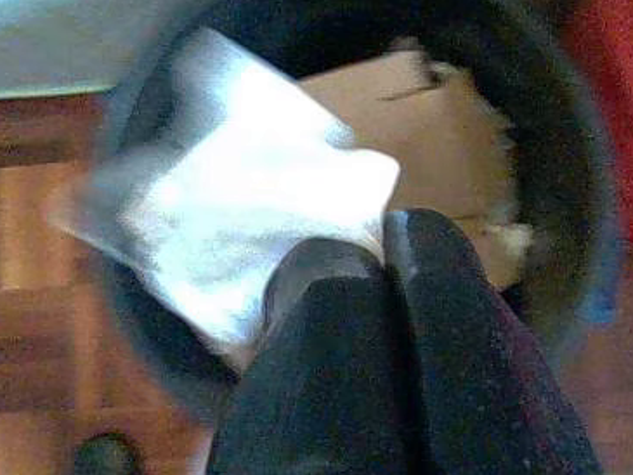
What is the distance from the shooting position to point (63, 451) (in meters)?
0.69

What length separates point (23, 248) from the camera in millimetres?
709

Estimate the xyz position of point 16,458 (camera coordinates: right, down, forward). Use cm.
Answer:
(-28.6, 21.1, 69.2)

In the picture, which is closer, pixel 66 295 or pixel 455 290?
pixel 455 290

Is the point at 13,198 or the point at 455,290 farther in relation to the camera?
the point at 13,198

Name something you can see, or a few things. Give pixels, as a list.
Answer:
- round black waste bin (571,170)
- crumpled white paper (240,201)

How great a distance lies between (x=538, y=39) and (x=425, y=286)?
14.17 inches

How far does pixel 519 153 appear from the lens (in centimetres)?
47.9

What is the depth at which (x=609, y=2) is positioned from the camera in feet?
1.22

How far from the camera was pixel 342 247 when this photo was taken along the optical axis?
8.5 centimetres

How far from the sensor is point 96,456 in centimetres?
67.1

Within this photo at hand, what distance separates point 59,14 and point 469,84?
31.5 cm

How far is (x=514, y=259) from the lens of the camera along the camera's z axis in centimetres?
48.4

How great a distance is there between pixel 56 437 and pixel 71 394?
0.140 ft

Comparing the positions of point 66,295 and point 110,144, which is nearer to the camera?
point 110,144

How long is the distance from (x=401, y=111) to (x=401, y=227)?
39.4 centimetres

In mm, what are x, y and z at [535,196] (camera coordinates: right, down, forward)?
(150, -28, 475)

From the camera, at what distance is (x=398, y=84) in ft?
1.53
